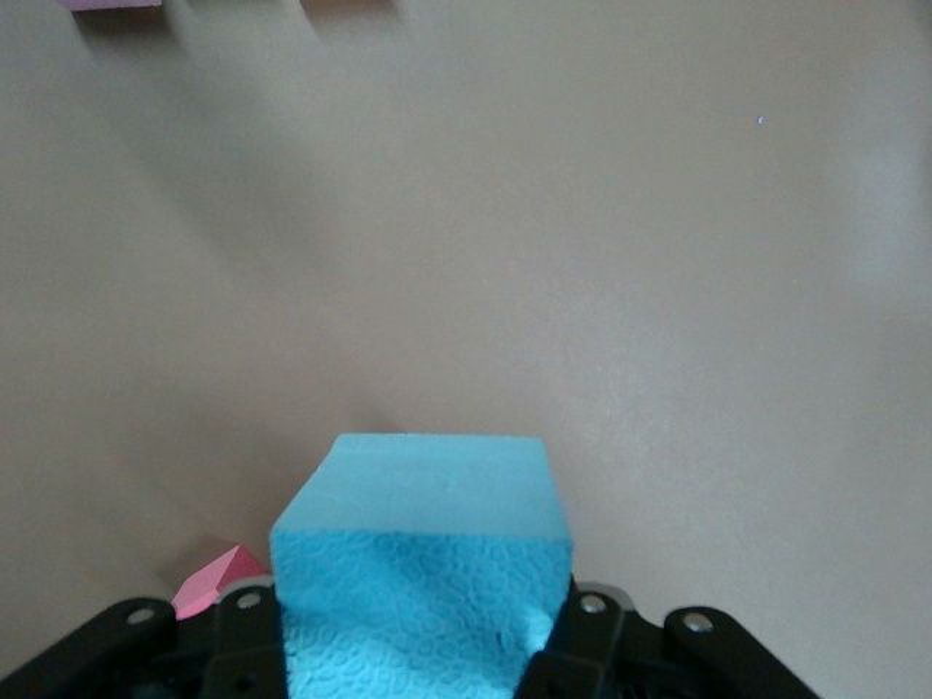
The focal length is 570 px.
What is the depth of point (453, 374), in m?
0.452
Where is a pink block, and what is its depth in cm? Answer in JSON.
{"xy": [201, 589], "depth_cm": 43.5}
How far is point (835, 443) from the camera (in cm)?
49.8
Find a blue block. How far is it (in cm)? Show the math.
Pixel: (423, 552)
Edge pixels: (273, 566), (570, 566)
Apparent span = 570 - 273 = 297 px
True span ≈ 5.6 cm
Distance = focal length × true span / apparent span = 570 × 5.6 / 297 = 10.7 cm
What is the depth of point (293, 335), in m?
0.434
